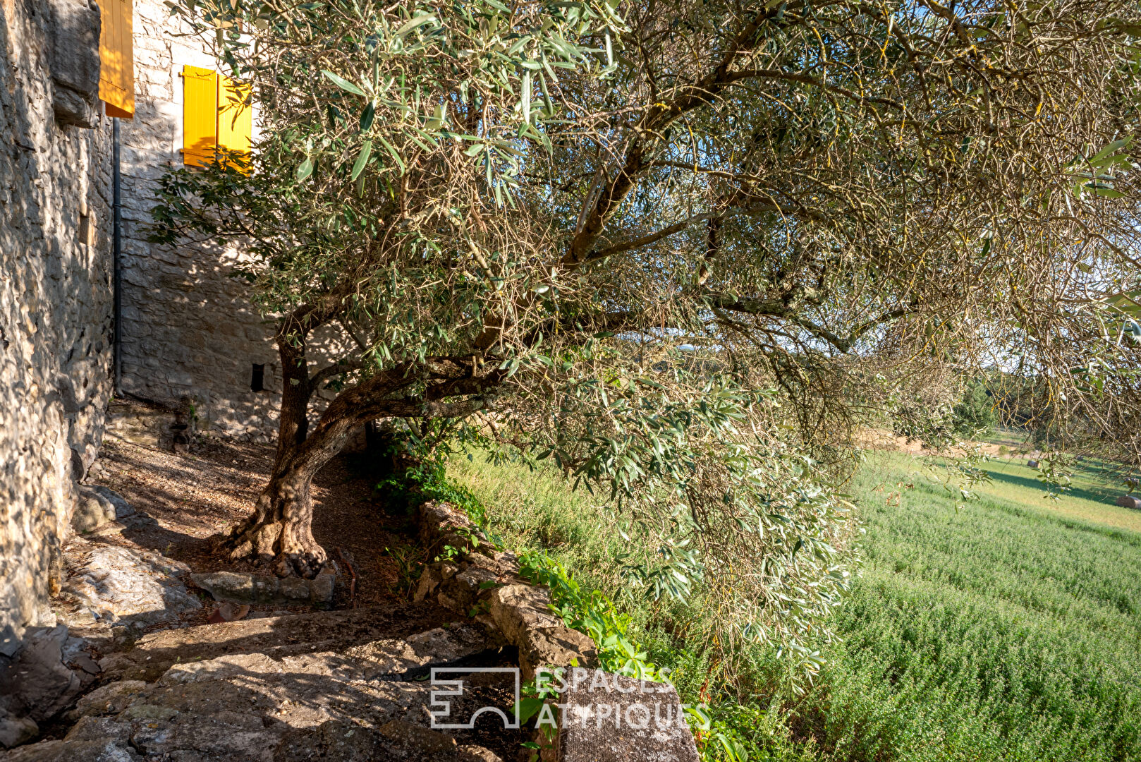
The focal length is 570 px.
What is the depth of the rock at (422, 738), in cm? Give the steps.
Edge pixels: (381, 725), (454, 749)
Real size ≈ 36.2 cm
Size in the image = sqrt((454 - 381)^2 + (749 - 725)^2) = 77 px
Distance = focal length * real size / size in the image = 570 * 36.2 / 77 = 268.0 cm
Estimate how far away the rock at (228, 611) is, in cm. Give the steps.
Edge pixels: (208, 615), (249, 610)
Real size ≈ 32.3 cm
Size in the image = sqrt((249 - 208)^2 + (615 - 610)^2) = 41 px
Distance = focal length * real size / size in the image = 570 * 32.3 / 41 = 449.0 cm
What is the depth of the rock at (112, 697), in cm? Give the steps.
Edge pixels: (68, 716), (146, 682)
Real size ≈ 41.1 cm
Size in the image = sqrt((146 - 68)^2 + (716 - 682)^2) = 85 px
Distance = focal length * real size / size in the image = 570 * 41.1 / 85 = 275.6 cm
